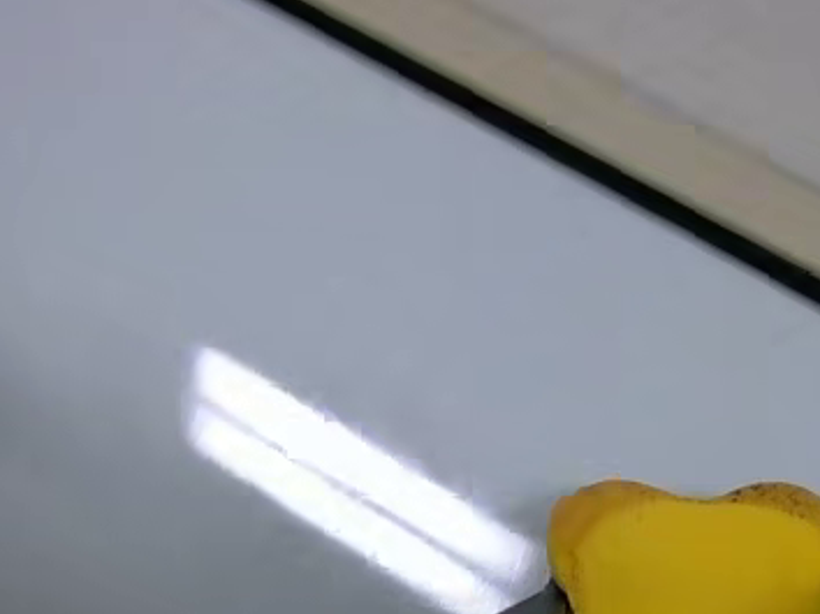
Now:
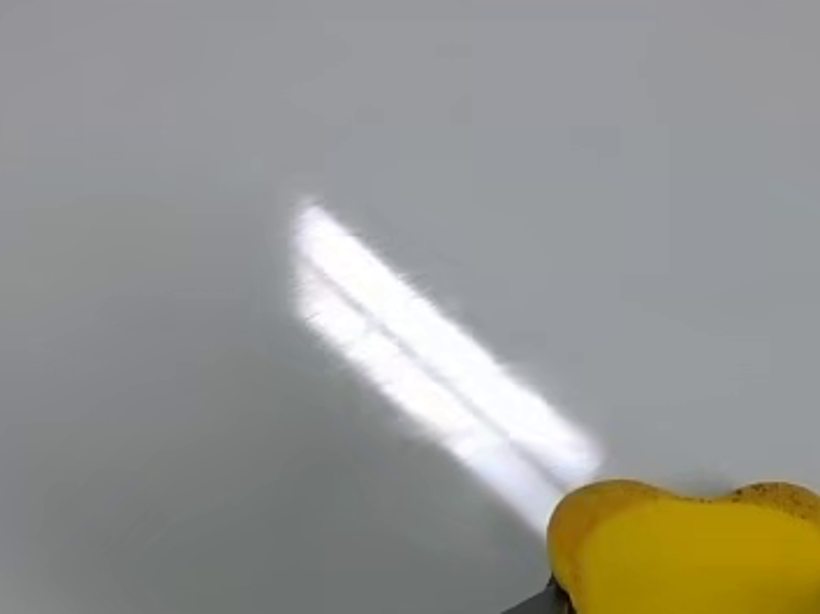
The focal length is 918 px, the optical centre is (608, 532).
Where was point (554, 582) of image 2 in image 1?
on the gripper
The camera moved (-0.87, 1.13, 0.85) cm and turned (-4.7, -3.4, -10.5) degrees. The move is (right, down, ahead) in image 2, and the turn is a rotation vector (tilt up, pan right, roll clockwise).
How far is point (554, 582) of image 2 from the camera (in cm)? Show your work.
Same point in image 1: it moves with the camera, so can't triangulate
Depth ~ 9.8 cm
